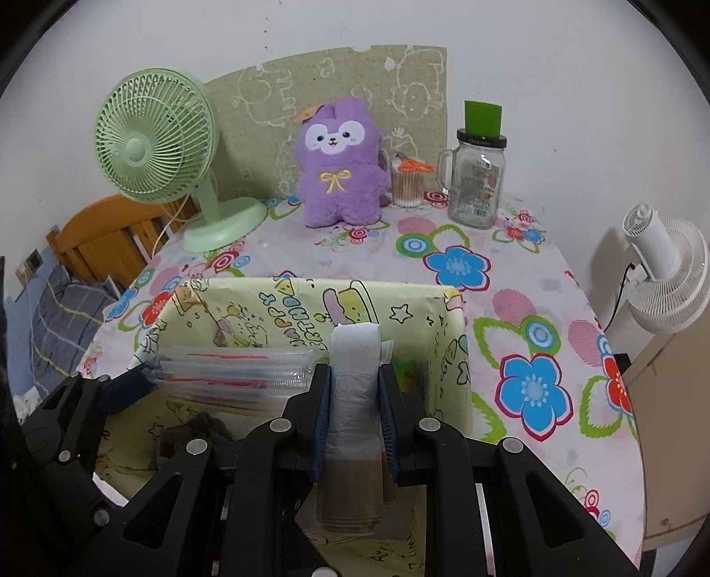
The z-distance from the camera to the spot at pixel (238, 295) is 178 mm.
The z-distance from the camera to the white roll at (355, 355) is 121 mm.
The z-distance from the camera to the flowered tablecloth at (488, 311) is 259 mm.
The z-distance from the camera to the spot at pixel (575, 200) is 415 mm.
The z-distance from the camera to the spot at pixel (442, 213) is 408 mm.
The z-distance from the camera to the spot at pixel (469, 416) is 98 mm.
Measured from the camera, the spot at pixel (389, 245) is 355 mm away.
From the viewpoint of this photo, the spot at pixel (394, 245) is 354 mm away.
